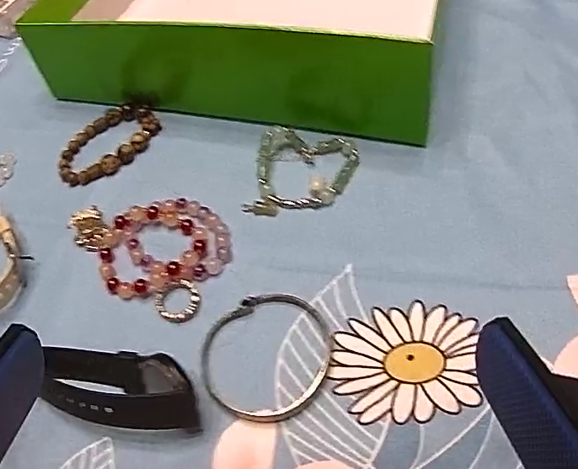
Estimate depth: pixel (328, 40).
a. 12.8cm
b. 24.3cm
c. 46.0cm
b
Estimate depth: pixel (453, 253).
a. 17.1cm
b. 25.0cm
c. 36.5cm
b
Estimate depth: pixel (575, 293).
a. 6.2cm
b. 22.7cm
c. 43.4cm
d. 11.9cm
b
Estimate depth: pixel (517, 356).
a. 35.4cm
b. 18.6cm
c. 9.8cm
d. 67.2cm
c
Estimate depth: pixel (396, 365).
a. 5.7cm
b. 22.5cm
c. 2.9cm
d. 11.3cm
b
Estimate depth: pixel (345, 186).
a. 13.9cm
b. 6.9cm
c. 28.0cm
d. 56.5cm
c
